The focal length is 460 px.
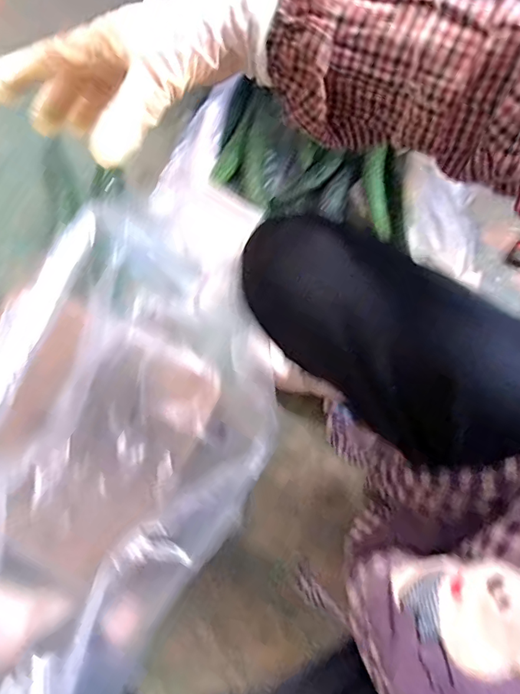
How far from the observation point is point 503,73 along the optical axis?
22.6 cm

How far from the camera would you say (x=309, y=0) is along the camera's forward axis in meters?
0.23

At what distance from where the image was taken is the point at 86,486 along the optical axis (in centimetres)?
55.3

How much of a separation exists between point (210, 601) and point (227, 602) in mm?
25

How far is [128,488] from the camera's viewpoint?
55.1 cm

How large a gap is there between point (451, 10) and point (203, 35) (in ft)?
0.44

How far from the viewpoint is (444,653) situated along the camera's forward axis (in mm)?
237

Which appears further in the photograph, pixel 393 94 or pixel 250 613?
pixel 250 613

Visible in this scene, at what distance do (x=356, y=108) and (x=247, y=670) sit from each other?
2.300 ft

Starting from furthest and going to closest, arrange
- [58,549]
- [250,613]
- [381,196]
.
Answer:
[381,196], [250,613], [58,549]

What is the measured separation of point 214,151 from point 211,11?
556 mm

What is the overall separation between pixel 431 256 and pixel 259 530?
51.5 centimetres

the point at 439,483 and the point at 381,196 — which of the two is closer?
the point at 439,483

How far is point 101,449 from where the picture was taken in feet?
1.97

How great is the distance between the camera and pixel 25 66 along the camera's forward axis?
27.2 centimetres

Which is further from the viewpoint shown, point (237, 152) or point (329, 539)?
point (237, 152)

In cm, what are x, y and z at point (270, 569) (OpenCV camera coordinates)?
(1.6, 32.2, 70.2)

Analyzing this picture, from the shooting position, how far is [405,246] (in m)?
0.78

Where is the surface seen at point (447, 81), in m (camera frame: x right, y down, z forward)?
(0.101, -0.143, 0.238)

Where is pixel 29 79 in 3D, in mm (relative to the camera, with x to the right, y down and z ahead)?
(-145, -168, 279)

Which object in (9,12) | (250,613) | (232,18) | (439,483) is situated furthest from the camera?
(9,12)

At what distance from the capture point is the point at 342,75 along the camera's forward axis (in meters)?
0.26

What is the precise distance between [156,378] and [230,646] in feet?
1.30
